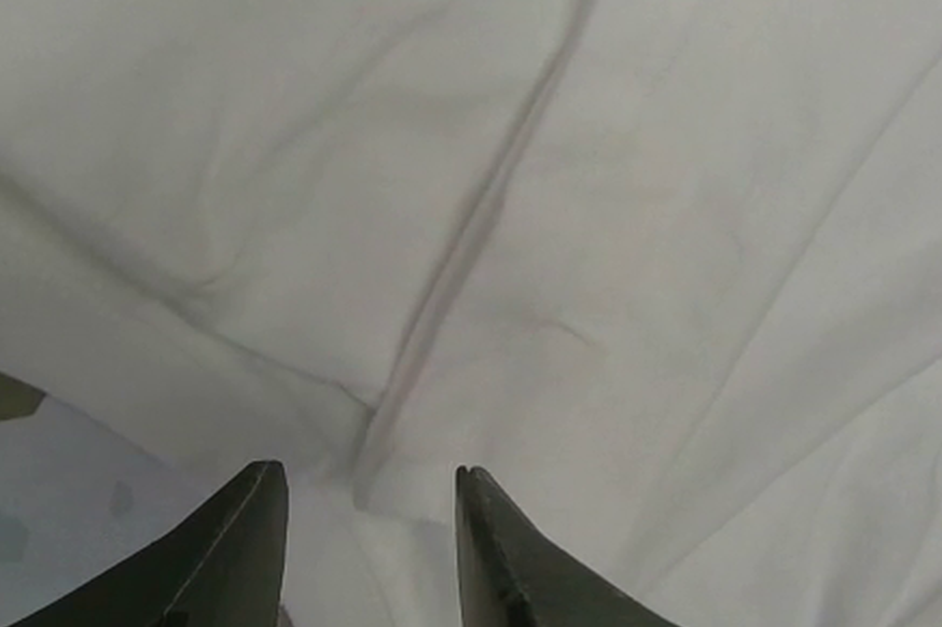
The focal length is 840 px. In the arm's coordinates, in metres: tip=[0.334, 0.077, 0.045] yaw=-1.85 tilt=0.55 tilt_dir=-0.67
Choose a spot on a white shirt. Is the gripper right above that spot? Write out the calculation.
White shirt: at (680, 141)
Where the gripper would land: (339, 406)
Gap right in the picture ≈ 0.076 m
Gap up in the picture ≈ 0.053 m
Picture right, in the arm's axes = (cos(yaw), sin(yaw)) = (cos(-1.85), sin(-1.85)) = (-0.276, -0.961)
Picture up, in the arm's axes = (-sin(yaw), cos(yaw)) = (0.961, -0.276)
Move = gap right × picture right + gap up × picture up = 0.076 × (-0.276, -0.961) + 0.053 × (0.961, -0.276) = (0.030, -0.088) m
New position = tip + move = (0.334, 0.077) + (0.030, -0.088) = (0.364, -0.011) m
Length of the move = √(0.030² + (-0.088)²) = 0.093 m
Lined up (within 0.02 m)? 0.093 ≥ 0.02, so no
